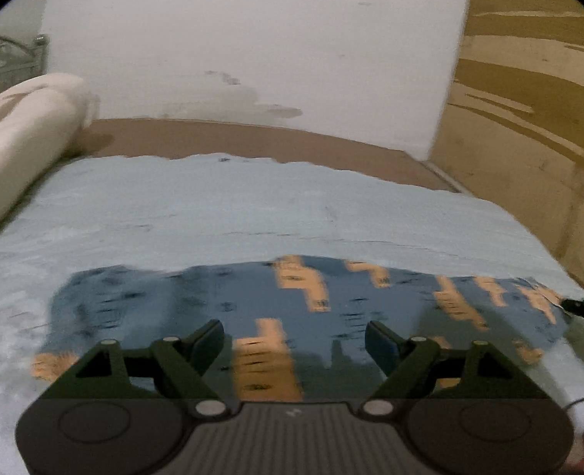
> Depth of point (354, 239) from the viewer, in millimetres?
I'd estimate 403 mm.
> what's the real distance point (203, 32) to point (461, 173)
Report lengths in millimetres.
Estimated: 1375 mm.
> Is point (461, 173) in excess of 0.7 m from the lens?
Yes
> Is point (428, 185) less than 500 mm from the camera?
No
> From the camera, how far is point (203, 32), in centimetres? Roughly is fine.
104 cm.
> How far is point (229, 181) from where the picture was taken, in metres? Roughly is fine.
About 0.51 m from the camera.
